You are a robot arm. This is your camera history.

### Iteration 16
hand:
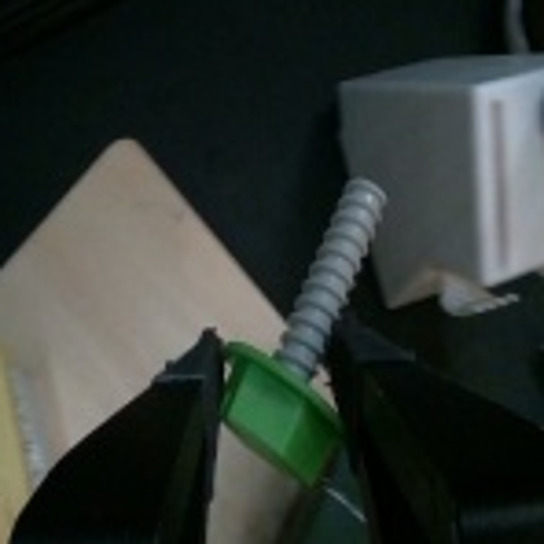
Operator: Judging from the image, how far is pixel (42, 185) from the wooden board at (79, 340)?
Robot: 0.077 m

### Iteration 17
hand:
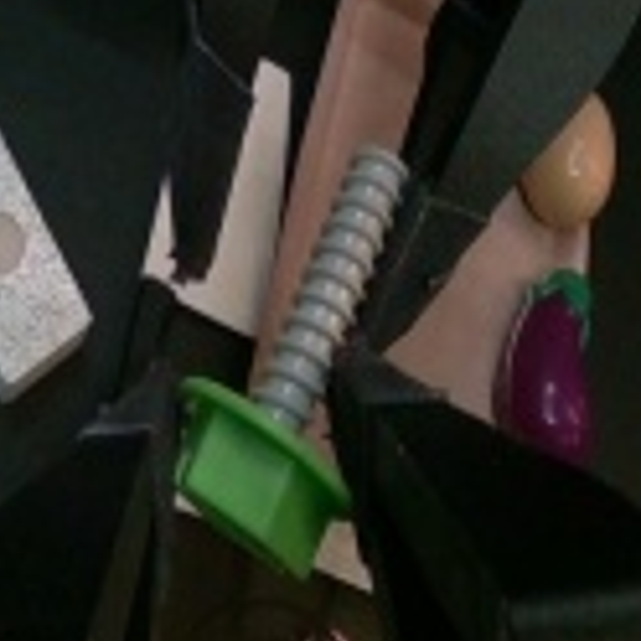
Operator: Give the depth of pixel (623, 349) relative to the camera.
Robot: 0.433 m
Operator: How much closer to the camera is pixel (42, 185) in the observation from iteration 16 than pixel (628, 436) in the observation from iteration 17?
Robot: 0.067 m
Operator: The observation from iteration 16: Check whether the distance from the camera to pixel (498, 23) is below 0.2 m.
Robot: no
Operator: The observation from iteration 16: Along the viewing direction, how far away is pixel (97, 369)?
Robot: 0.335 m
